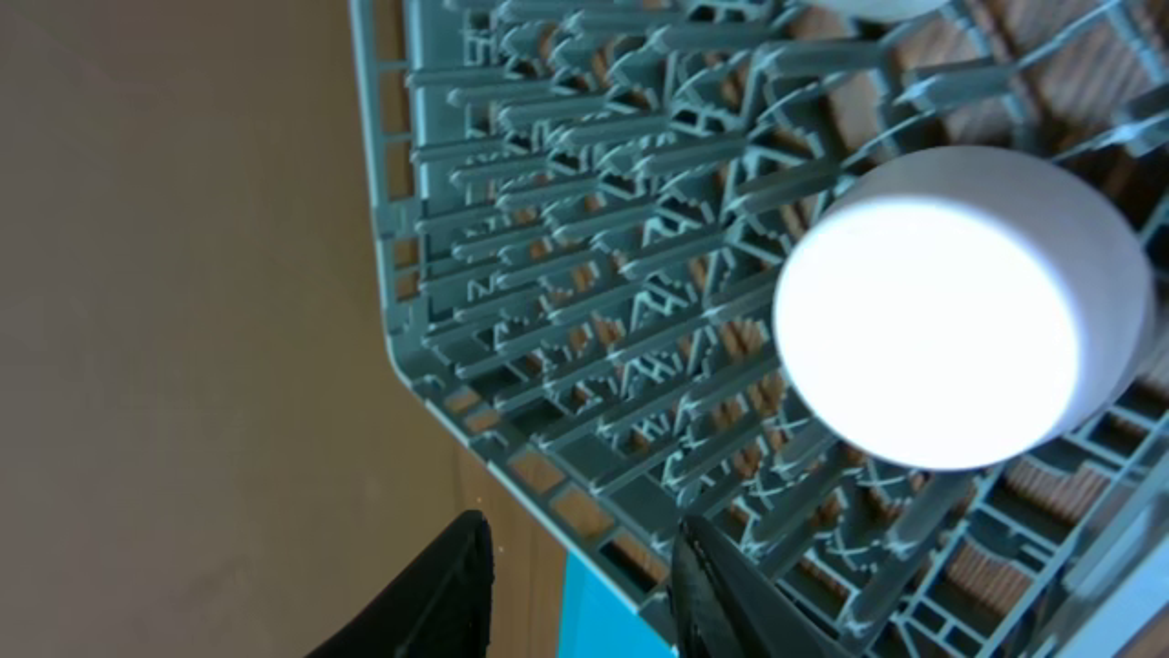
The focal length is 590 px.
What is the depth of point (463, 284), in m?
0.54
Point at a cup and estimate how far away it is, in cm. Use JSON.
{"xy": [963, 293], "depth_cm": 18.2}
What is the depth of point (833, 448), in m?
0.32
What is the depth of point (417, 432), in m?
0.71
